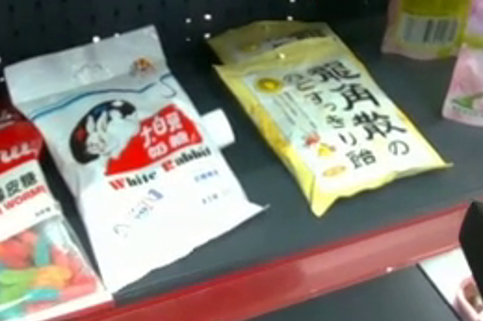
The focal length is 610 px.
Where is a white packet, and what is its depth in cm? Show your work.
Pixel: (97, 91)
Opposite edges: (66, 177), (197, 111)
Size in pixels = √((197 - 66)² + (177 - 111)²) = 147 px
Real size ≈ 12.3 cm
Depth = focal length · real size / size in pixels = 610 · 12.3 / 147 = 51.0 cm
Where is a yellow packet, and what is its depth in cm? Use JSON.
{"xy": [340, 134], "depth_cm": 51.3}
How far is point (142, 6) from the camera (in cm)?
59.7
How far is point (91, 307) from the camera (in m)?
0.43
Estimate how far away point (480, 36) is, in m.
0.51
